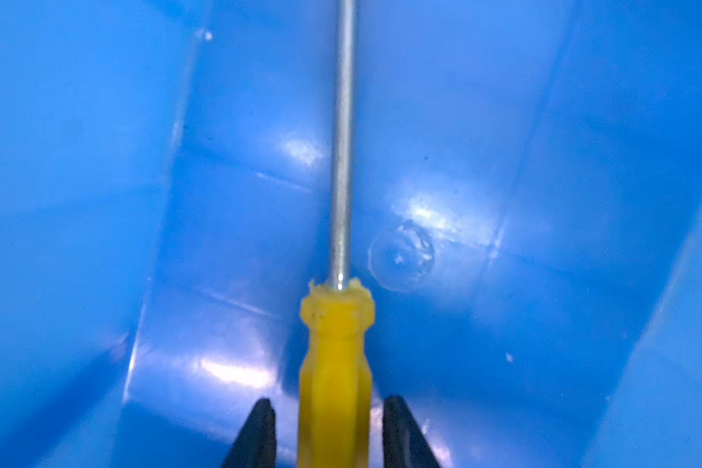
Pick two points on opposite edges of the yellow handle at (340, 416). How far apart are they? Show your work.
Physical size ≈ 1.6 cm
Edge pixels: (299, 415), (369, 417)
Size in pixels = sqrt((369 - 299)^2 + (417 - 415)^2) = 70 px
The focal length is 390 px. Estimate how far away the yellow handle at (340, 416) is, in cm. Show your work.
Distance = focal length * physical size / size in pixels = 390 * 1.6 / 70 = 8.9 cm
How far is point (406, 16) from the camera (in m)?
0.090
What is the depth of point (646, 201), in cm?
9.2
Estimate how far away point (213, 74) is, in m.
0.092
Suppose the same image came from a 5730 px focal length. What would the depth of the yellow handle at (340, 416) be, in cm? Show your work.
Distance = focal length * physical size / size in pixels = 5730 * 1.6 / 70 = 131.0 cm
